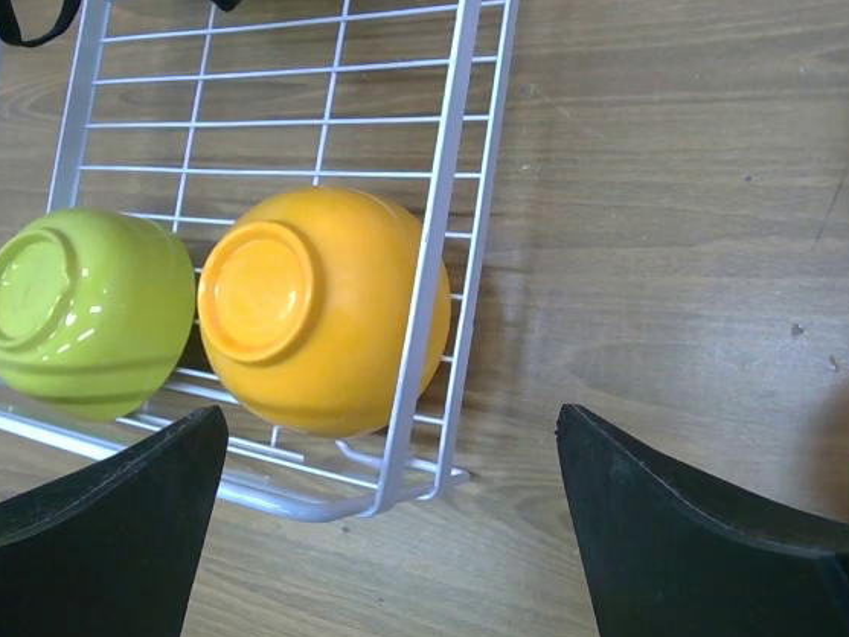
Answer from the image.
To grasp the yellow-green bowl at column 89, row 294, the jaws have to slide left.
Relative to my fingers, the orange bowl at column 305, row 287 is on my left.
